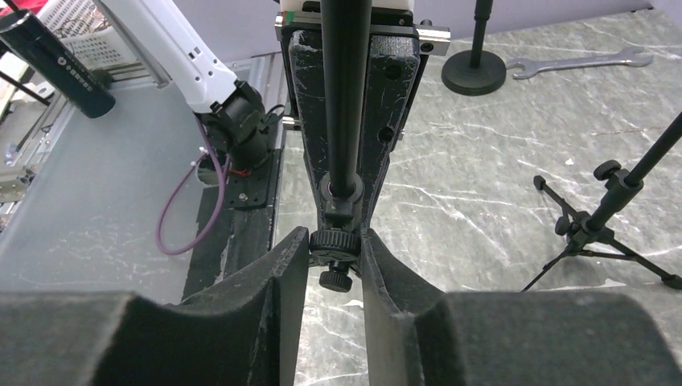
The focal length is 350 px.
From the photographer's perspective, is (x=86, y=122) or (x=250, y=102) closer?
(x=250, y=102)

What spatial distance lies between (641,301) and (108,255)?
0.722 m

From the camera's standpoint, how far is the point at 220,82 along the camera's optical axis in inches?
17.95

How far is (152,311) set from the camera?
0.038 meters

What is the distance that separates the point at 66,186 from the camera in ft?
2.126

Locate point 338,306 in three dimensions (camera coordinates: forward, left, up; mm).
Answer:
(442, 12, -146)

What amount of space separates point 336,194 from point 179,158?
0.580 meters

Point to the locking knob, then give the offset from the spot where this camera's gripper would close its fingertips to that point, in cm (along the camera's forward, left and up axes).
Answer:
(333, 241), offset (-0.6, 0.0, -0.2)

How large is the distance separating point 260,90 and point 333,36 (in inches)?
26.42

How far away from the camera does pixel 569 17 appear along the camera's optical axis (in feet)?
2.296

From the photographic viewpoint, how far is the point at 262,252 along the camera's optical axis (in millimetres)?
502

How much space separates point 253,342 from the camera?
63 millimetres

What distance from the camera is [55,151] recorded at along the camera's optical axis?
71.1 cm

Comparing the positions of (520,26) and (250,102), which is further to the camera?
(520,26)

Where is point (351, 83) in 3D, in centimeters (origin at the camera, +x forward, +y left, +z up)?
(8.9, -0.1, 2.8)

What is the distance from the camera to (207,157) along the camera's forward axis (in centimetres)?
62.0

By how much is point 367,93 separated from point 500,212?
1.245ft

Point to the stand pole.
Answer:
(343,104)

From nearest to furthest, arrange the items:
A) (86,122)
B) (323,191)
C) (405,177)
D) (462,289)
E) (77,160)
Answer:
(323,191) < (462,289) < (405,177) < (77,160) < (86,122)
